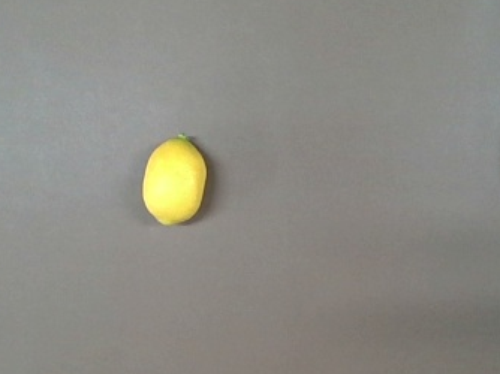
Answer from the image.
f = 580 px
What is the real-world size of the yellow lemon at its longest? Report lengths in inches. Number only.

3.7

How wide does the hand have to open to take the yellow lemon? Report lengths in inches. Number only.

2.3

